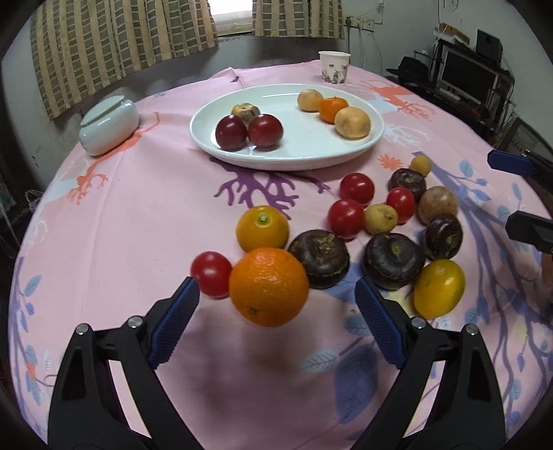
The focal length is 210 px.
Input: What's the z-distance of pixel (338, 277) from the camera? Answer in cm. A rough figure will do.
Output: 13cm
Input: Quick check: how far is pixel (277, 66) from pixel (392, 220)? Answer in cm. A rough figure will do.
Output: 56cm
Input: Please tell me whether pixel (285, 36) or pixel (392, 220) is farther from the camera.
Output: pixel (285, 36)
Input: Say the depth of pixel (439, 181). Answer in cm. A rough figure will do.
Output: 20cm
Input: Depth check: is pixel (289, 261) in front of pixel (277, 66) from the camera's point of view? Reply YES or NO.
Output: YES
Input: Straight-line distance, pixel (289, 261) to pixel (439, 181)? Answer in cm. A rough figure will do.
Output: 22cm
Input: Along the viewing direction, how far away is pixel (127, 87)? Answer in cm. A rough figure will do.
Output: 66cm
